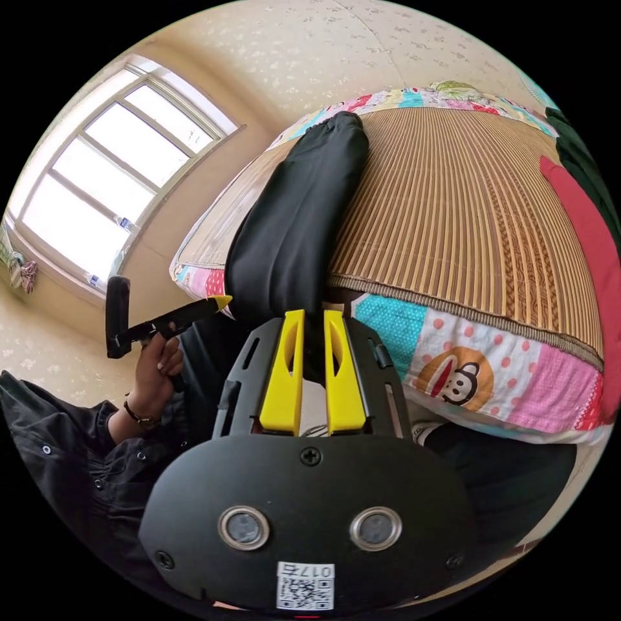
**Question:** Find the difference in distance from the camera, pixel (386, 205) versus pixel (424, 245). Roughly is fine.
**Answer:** Close to 4 centimeters.

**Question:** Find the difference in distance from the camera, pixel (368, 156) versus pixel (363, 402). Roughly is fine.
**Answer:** Close to 20 centimeters.

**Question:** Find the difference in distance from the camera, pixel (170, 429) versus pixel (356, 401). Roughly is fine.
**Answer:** Close to 16 centimeters.

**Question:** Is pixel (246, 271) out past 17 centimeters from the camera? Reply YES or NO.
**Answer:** YES

